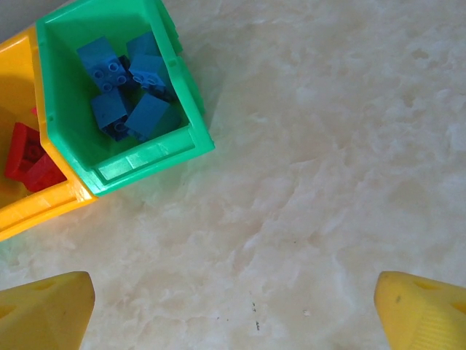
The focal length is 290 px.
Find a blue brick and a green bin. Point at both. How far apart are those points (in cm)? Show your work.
Blue brick: at (112, 109), depth: about 28.2 cm
Green bin: at (107, 164), depth: about 25.0 cm
Offset in the image plane: about 5.7 cm
Depth offset = 28.2 - 25.0 = 3.2 cm
Total distance = sqrt(offset in the image plane^2 + depth offset^2) = sqrt(5.7^2 + 3.2^2) = 6.5 cm
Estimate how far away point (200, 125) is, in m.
0.240
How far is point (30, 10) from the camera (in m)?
0.411
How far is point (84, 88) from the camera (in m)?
0.299
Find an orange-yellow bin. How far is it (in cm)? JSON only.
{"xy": [23, 208], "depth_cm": 26.6}
